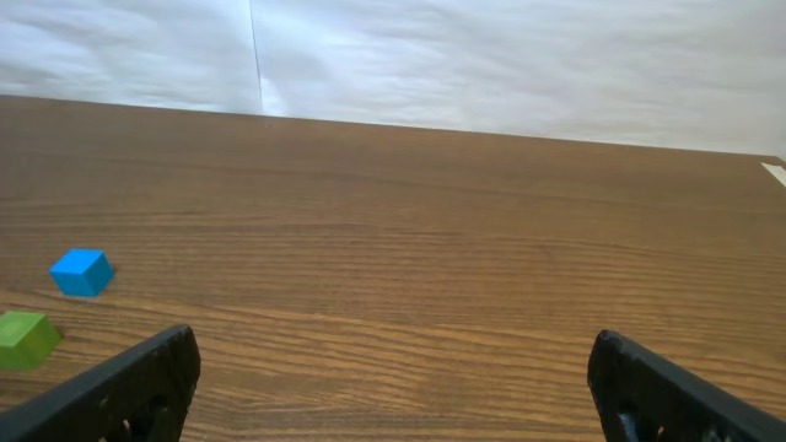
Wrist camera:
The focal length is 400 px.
1. A hand reaching in from which edge of the photo is less likely to knock the green cube at (25, 338), right or left? Format: JSON
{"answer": "right"}
2. If you push the blue cube at (81, 270) sideways from its left side, as seen from the camera, does it move away from the gripper or toward the gripper? Format: JSON
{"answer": "toward the gripper"}
3. If the picture were flipped upside down, would the green cube at (25, 338) be below the blue cube at (81, 270)? Format: JSON
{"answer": "no"}
4. Scanning this photo from top to bottom, which of the green cube at (25, 338) or the blue cube at (81, 270) do you reach last? Format: JSON
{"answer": "the green cube"}
